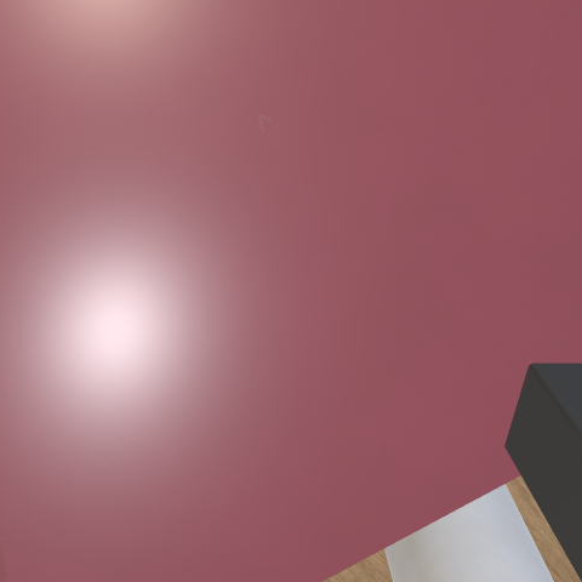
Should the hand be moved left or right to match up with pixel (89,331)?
Left, I think.

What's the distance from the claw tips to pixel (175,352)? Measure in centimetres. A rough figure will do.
approx 9 cm

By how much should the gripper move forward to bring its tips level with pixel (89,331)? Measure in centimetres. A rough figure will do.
Still 8 cm.

